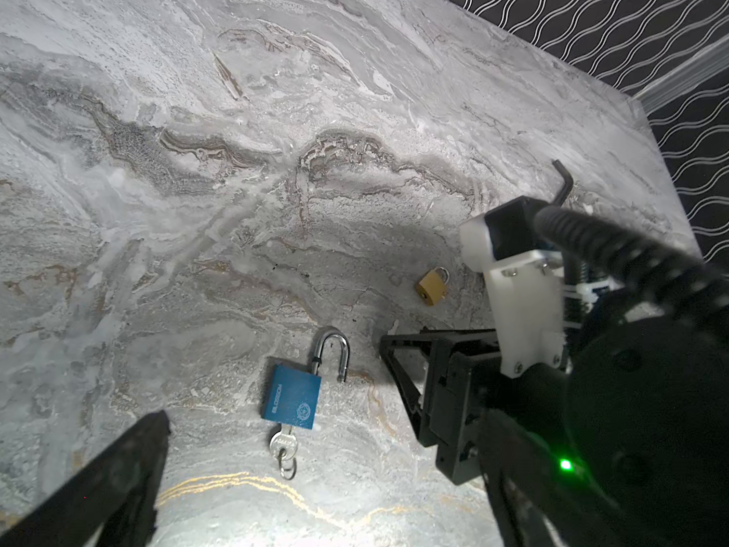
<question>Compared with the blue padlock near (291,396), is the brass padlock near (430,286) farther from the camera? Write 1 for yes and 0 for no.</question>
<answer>1</answer>
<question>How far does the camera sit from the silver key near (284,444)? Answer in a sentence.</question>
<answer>I'd estimate 8.9 in.</answer>
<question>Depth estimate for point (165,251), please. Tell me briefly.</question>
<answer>Depth: 8.8 in.</answer>
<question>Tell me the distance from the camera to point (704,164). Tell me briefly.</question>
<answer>Roughly 27.4 in.</answer>
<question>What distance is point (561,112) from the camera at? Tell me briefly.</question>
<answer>22.6 in or so.</answer>
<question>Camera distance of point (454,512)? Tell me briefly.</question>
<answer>About 11.2 in.</answer>
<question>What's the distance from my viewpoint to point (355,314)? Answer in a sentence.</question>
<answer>It's 11.3 in away.</answer>
